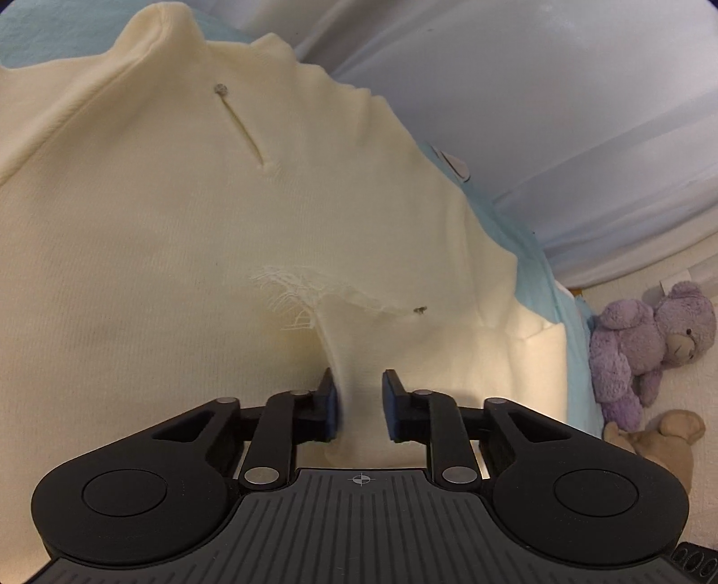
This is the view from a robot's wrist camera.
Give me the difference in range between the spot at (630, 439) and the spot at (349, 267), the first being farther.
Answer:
Approx. 25 centimeters
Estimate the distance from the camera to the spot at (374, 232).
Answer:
Approx. 23 centimeters
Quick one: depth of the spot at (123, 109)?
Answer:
Approx. 13 centimeters
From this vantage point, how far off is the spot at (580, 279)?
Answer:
Approx. 74 centimeters
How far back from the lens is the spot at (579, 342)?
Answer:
Approx. 44 centimeters
